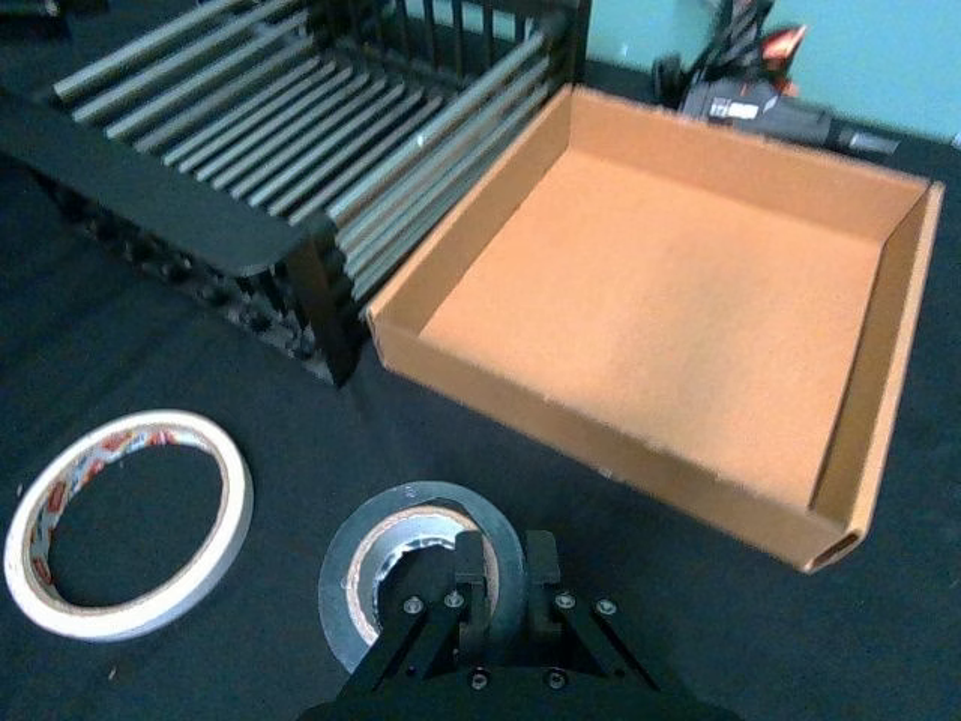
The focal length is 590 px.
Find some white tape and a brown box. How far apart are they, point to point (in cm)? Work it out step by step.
White tape: pixel (128, 434), depth ≈ 25.9 cm
Brown box: pixel (679, 299), depth ≈ 29.9 cm
Gap in the image plane ≈ 26.4 cm
Depth gap = 29.9 − 25.9 = 4.0 cm
Distance = √(gap in the image plane² + depth gap²) = √(26.4² + 4.0²) = 26.7 cm
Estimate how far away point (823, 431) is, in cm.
25.2
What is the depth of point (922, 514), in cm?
22.9
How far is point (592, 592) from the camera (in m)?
0.218
